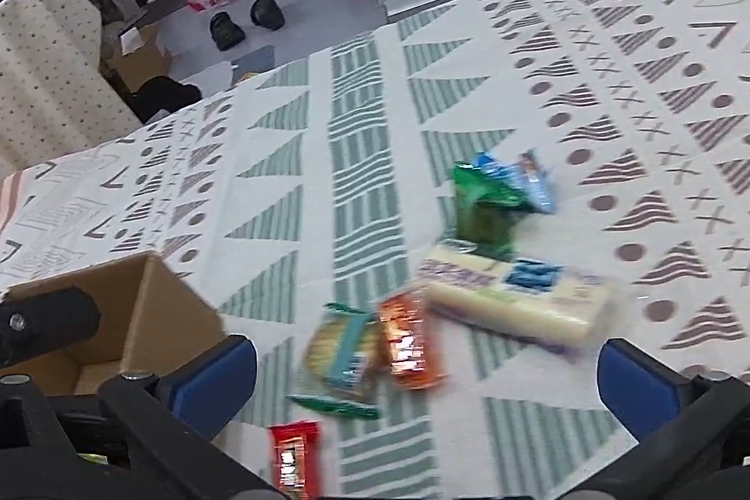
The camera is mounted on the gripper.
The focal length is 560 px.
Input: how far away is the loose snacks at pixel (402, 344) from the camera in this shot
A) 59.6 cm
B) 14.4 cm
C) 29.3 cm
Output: C
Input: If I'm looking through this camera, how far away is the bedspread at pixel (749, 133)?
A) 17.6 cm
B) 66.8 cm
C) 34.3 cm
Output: C
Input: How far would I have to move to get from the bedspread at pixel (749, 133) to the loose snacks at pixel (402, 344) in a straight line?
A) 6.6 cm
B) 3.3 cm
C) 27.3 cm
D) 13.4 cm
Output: C
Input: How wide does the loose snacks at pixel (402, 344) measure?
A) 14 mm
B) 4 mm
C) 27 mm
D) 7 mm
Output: C
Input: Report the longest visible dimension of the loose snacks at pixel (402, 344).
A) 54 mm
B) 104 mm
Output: A
